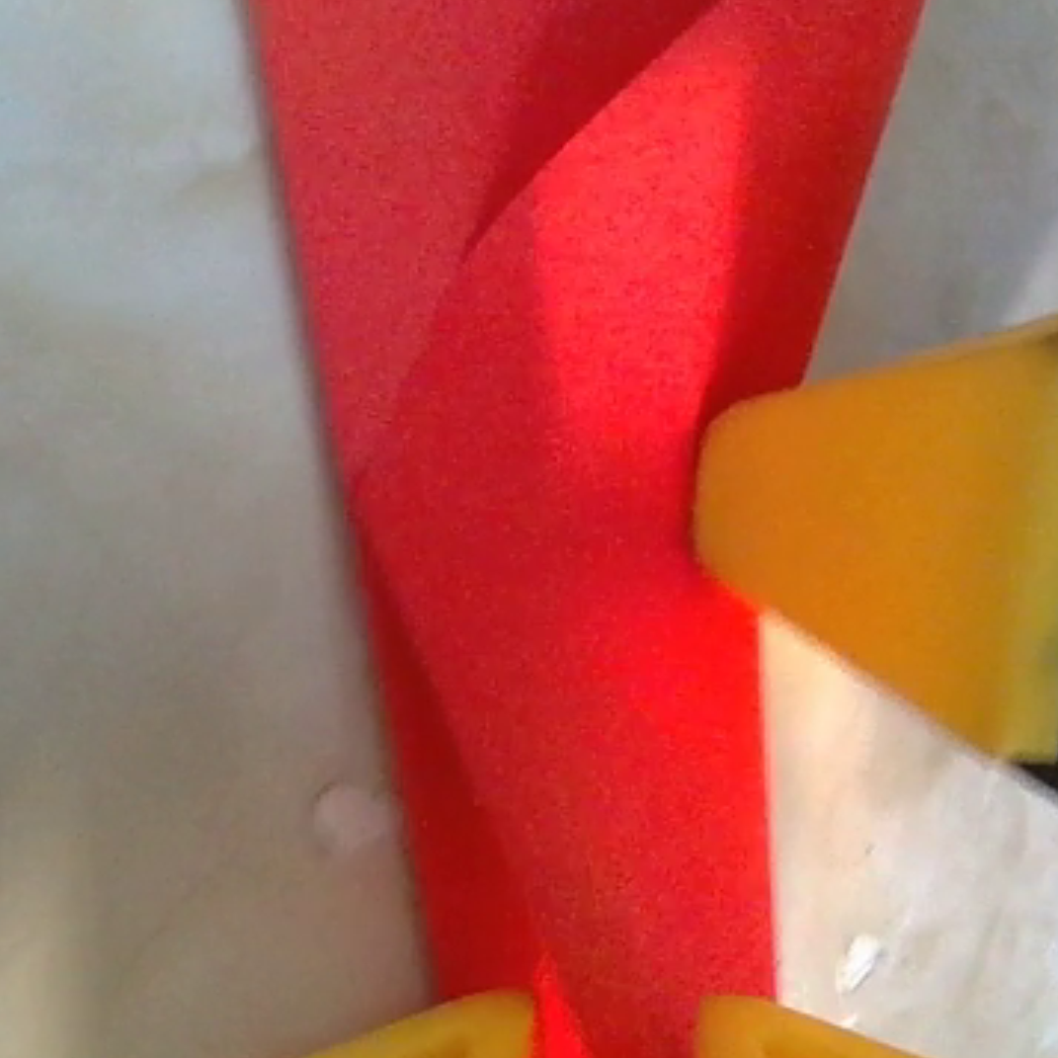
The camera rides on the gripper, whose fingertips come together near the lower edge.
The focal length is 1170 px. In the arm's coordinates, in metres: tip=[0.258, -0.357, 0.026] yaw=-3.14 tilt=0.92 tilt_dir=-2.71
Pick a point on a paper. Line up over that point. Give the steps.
Paper: at (570, 351)
Spot straight below the gripper: (551, 1024)
Offset right in the image ≈ 0.002 m
Offset up in the image ≈ 0.056 m
Image right, in the arm's axes = (cos(yaw), sin(yaw)) = (cos(-3.14), sin(-3.14)) = (-1.000, -0.002)
Image up, in the arm's axes = (-sin(yaw), cos(yaw)) = (0.002, -1.000)
Move = offset right × image right + offset up × image up = 0.002 × (-1.000, -0.002) + 0.056 × (0.002, -1.000) = (-0.002, -0.056) m
Goal = tip + move = (0.258, -0.357) + (-0.002, -0.056) = (0.256, -0.413) m
Length of the move = √((-0.002)² + (-0.056)²) = 0.056 m
Lined up before moving (within 0.02 m)? 0.056 ≥ 0.02, so no
